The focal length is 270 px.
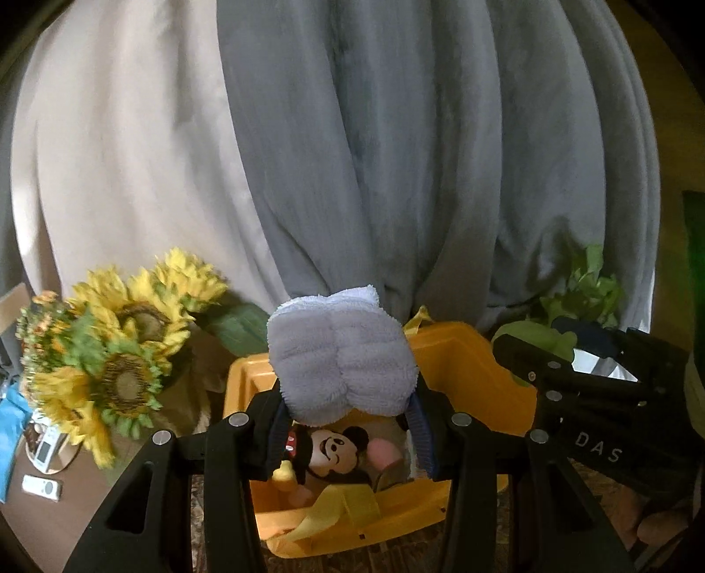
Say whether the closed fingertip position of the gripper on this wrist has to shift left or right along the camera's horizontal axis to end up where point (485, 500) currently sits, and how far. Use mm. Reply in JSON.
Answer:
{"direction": "right", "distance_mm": 31}

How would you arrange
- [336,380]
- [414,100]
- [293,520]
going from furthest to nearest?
[414,100] > [293,520] > [336,380]

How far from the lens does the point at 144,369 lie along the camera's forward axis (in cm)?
15.2

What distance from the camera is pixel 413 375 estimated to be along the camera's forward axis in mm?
97

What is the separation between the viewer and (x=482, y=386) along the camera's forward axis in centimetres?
28.0

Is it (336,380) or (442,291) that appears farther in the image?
(442,291)

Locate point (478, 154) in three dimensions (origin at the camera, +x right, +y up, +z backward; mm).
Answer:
(144, 163, -248)

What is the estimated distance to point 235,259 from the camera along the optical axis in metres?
0.32

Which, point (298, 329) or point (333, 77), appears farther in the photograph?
point (333, 77)

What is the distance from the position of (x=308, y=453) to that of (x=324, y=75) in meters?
0.40

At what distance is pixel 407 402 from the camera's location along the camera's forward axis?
98mm

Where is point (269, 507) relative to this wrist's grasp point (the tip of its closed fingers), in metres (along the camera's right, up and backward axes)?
(-0.073, -0.154, -0.055)

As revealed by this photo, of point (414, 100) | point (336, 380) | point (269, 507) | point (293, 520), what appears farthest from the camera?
point (414, 100)

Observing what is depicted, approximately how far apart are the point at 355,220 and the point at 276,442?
264 millimetres

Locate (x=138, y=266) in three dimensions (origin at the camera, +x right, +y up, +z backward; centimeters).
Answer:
(-30.3, 4.7, -29.9)

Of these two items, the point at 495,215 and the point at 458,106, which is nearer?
the point at 458,106

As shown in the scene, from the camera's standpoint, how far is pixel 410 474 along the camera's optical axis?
0.23m

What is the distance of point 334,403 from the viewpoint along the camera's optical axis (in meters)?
0.09

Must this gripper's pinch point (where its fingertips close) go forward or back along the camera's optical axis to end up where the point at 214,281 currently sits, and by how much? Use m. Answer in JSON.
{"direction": "forward", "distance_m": 0.122}

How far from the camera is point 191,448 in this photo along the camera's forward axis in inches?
2.55

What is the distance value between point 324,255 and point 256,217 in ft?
0.43

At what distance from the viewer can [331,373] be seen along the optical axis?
0.311 ft

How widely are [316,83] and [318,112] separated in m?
0.04

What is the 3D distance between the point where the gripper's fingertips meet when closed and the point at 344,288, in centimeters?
23.5

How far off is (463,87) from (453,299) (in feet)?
0.93

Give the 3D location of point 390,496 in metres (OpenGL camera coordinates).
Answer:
(0.027, -0.132, -0.146)

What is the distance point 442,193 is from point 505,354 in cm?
24.5
